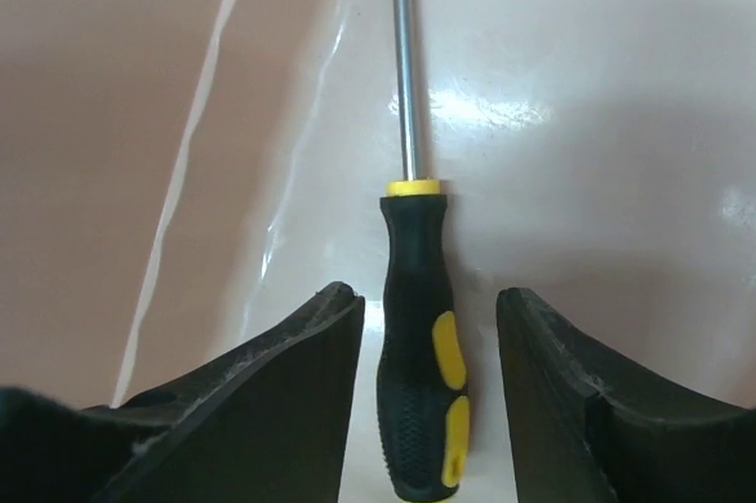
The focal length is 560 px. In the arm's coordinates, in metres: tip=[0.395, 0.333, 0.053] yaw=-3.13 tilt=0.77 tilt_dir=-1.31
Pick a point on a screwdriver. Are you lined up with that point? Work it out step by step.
Screwdriver: pixel (418, 343)
Going straight down, the gripper lands at: (446, 274)
Offset right in the picture ≈ -0.006 m
Offset up in the picture ≈ -0.019 m
Picture right, in the arm's axes = (cos(yaw), sin(yaw)) = (cos(-3.13), sin(-3.13)) = (-1.000, -0.012)
Picture up, in the arm's axes = (-sin(yaw), cos(yaw)) = (0.012, -1.000)
Move = offset right × picture right + offset up × picture up = -0.006 × (-1.000, -0.012) + (-0.019) × (0.012, -1.000) = (0.006, 0.019) m
New position = tip + move = (0.395, 0.333) + (0.006, 0.019) = (0.401, 0.352) m
Distance to move = √(0.006² + 0.019²) = 0.01992 m
Lined up (within 0.02 m)? 0.01992 < 0.02, so yes
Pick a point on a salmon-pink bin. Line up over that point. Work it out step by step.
Salmon-pink bin: pixel (670, 111)
Going straight down, the gripper lands at: (446, 274)
Offset right in the picture ≈ 0.064 m
Offset up in the picture ≈ 0.050 m
Picture right, in the arm's axes = (cos(yaw), sin(yaw)) = (cos(-3.13), sin(-3.13)) = (-1.000, -0.012)
Picture up, in the arm's axes = (-sin(yaw), cos(yaw)) = (0.012, -1.000)
Move = offset right × picture right + offset up × picture up = 0.064 × (-1.000, -0.012) + 0.050 × (0.012, -1.000) = (-0.063, -0.051) m
New position = tip + move = (0.395, 0.333) + (-0.063, -0.051) = (0.332, 0.282) m
Distance to move = √((-0.063)² + (-0.051)²) = 0.081 m
Already lined up (within 0.02 m)? 0.081 ≥ 0.02, so no
